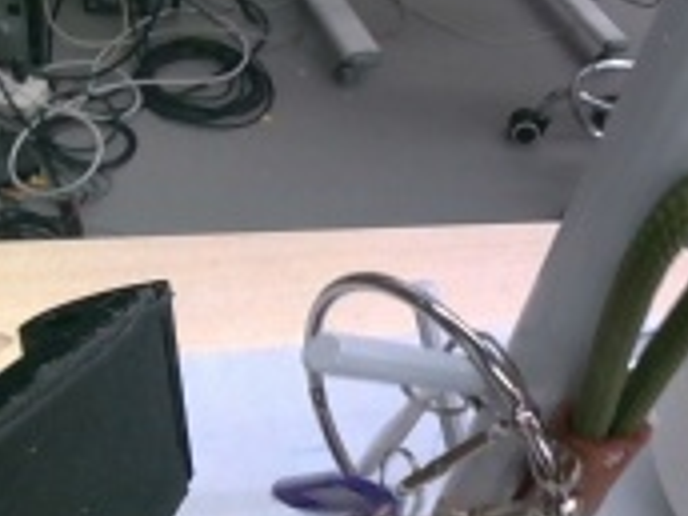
Along the camera's viewing axis, the spot at (614,158) is 0.14 metres out.
Along the camera's viewing axis, the spot at (618,174) is 0.14 metres out.
As the crow flies, the spot at (558,190) to the spot at (510,130) is 0.15 metres.
The spot at (294,190) is at a depth of 1.39 metres.
The real-world distance between the spot at (614,158) and the spot at (294,190) is approximately 1.26 metres.
